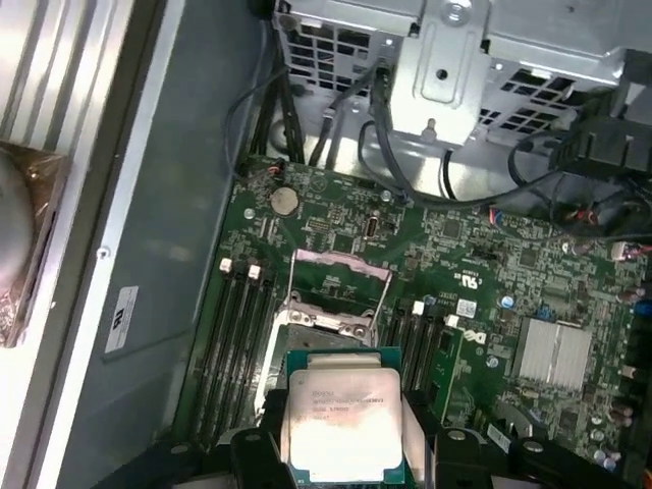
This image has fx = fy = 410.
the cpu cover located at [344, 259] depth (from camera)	0.24m
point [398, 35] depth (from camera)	0.22m
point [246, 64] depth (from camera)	0.27m
